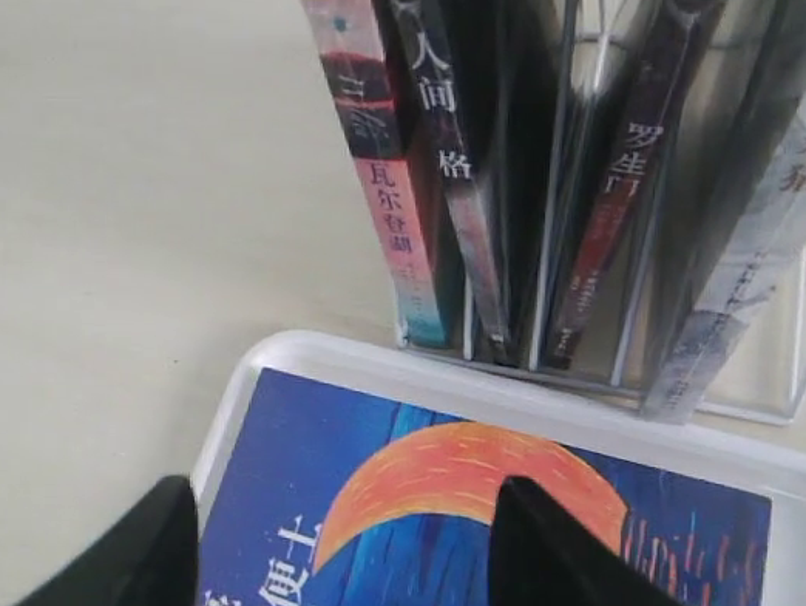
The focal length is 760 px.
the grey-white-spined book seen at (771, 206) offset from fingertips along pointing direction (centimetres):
7.7
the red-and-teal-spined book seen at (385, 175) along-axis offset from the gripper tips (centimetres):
12.8
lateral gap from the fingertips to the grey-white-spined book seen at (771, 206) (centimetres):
right: 10.0
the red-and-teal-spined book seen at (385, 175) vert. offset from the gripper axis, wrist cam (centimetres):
up: 3.5
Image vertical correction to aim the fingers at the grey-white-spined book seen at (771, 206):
up
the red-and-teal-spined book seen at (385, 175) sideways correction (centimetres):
right: 1.2
